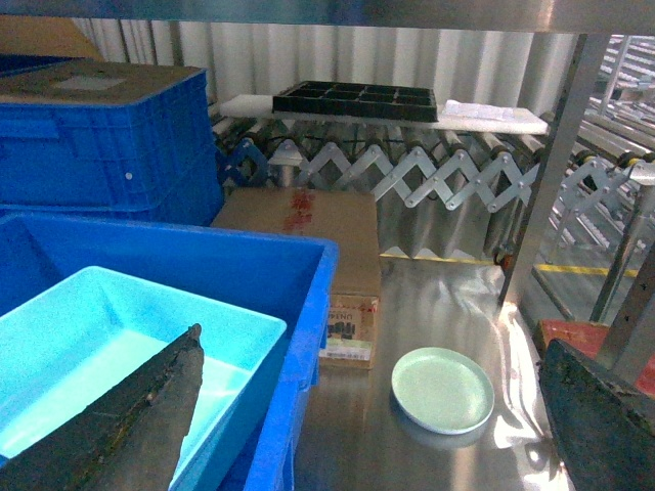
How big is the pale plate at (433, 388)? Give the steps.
Real size ≈ 18.8 cm
Endpoints: (392, 374), (493, 408)
Size in the image = √((493 − 392)² + (408 − 374)²) = 107 px
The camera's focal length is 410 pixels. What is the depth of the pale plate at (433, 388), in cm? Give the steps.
Distance = focal length × real size / size in the image = 410 × 18.8 / 107 = 72.0 cm
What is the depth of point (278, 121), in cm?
121.0
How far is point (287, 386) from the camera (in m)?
0.327
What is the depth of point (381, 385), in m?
0.776
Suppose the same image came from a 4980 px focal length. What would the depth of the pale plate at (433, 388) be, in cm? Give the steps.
Distance = focal length × real size / size in the image = 4980 × 18.8 / 107 = 875.0 cm
